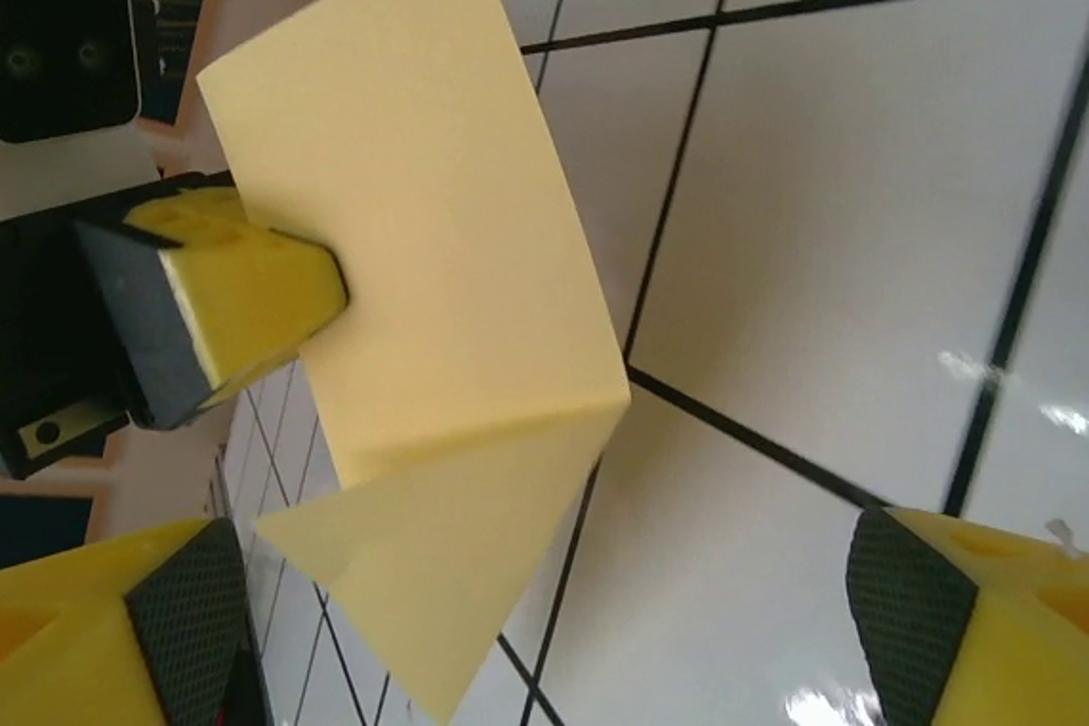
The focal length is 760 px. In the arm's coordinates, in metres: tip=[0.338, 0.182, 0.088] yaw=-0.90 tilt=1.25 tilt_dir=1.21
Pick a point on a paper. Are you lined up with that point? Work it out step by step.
Paper: at (435, 212)
Spot straight below the gripper: (924, 580)
Gap right in the picture ≈ -0.037 m
Gap up in the picture ≈ 0.071 m
Picture right, in the arm's axes = (cos(yaw), sin(yaw)) = (cos(-0.90), sin(-0.90)) = (0.622, -0.783)
Picture up, in the arm's axes = (-sin(yaw), cos(yaw)) = (0.783, 0.622)
Move = gap right · picture right + gap up · picture up = -0.037 · (0.622, -0.783) + 0.071 · (0.783, 0.622) = (0.033, 0.073) m
Goal = tip + move = (0.338, 0.182) + (0.033, 0.073) = (0.371, 0.255) m
Length of the move = √(0.033² + 0.073²) = 0.080 m
Lined up (within 0.02 m)? 0.080 ≥ 0.02, so no
